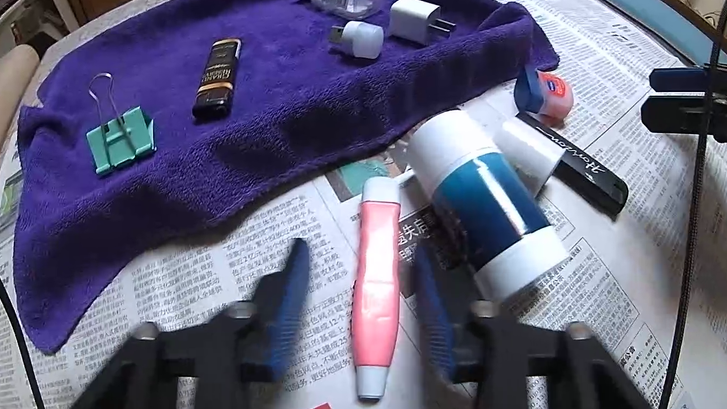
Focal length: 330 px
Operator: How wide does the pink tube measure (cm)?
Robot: 1.6 centimeters wide.
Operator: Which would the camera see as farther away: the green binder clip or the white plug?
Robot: The white plug is the more distant one.
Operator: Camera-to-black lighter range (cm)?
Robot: Roughly 18.2 centimeters from the viewpoint.
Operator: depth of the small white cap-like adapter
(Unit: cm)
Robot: Roughly 19.4 centimeters from the viewpoint.
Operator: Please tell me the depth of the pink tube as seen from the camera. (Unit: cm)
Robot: The pink tube sits about 11.3 centimeters away.
